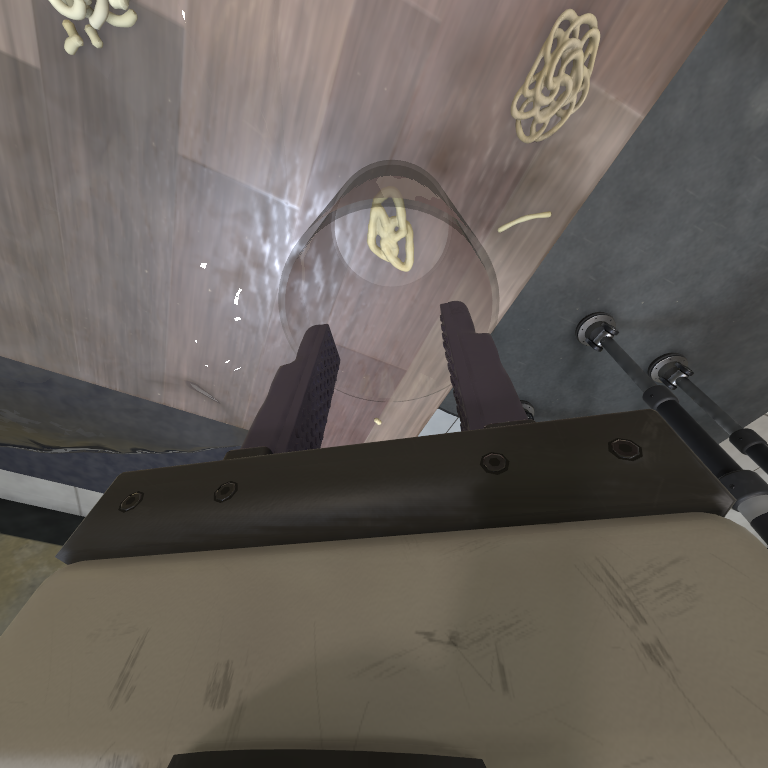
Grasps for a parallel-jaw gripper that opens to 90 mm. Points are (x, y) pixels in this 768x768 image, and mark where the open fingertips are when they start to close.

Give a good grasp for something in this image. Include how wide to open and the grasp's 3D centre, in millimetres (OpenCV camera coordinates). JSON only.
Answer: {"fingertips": [[514, 58], [592, 110]], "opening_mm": 64, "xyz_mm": [113, -197, 226]}

